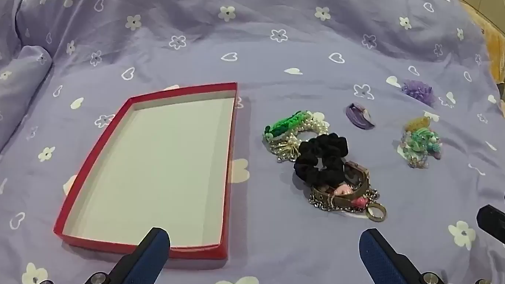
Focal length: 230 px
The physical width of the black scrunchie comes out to 52 mm.
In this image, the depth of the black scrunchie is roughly 252 mm.
